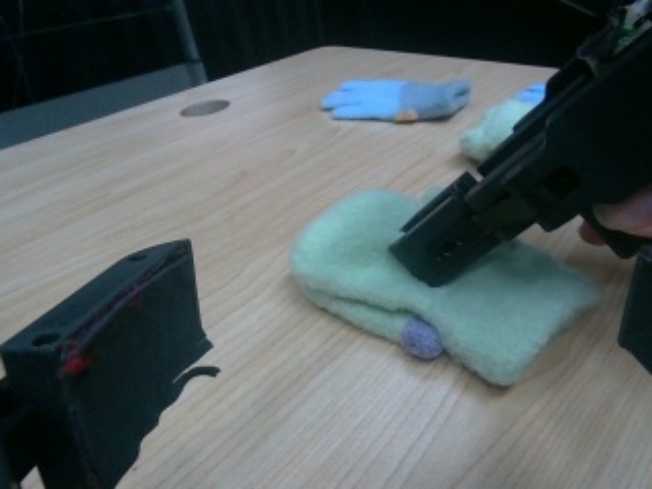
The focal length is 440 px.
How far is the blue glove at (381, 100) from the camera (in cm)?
39.1
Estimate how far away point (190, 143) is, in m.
0.37
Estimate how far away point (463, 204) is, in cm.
15.5
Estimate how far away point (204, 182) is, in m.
0.30
